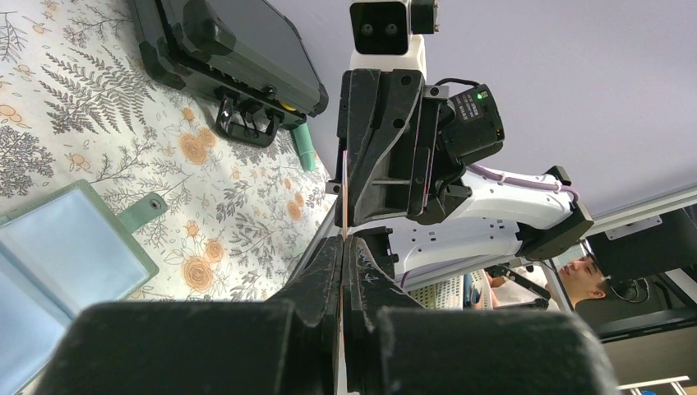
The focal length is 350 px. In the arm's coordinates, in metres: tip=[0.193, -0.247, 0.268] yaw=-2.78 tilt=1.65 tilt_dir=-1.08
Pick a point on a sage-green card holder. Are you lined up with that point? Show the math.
Sage-green card holder: at (76, 263)
Where the gripper would land, going straight down: (24, 381)
Gap right in the image ≈ -0.024 m (as if seen from straight overhead; perspective puts the point's pixel right of the landing spot)
Gap up in the image ≈ 0.075 m
Image right, in the arm's axes = (cos(yaw), sin(yaw)) = (cos(-2.78), sin(-2.78)) = (-0.935, -0.354)
Image up, in the arm's axes = (-sin(yaw), cos(yaw)) = (0.354, -0.935)
Move = gap right · image right + gap up · image up = -0.024 · (-0.935, -0.354) + 0.075 · (0.354, -0.935) = (0.049, -0.062) m
Target = tip + move = (0.193, -0.247) + (0.049, -0.062) = (0.242, -0.309) m
Distance to move = √(0.049² + (-0.062)²) = 0.079 m
Lined up (within 0.02 m)? 0.079 ≥ 0.02, so no
